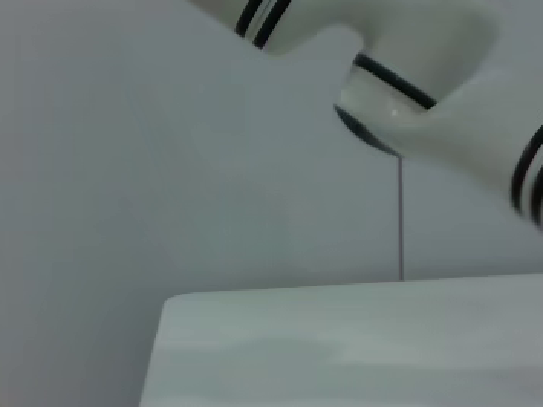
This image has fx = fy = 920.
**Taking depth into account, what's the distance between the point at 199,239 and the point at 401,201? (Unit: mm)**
187

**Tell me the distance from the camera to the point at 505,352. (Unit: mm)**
685

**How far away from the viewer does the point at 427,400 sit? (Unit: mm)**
598

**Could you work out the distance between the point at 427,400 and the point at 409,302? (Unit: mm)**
214

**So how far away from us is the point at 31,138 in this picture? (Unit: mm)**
812

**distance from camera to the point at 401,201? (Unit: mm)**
851

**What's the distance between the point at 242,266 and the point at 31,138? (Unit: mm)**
222

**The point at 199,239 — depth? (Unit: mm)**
845

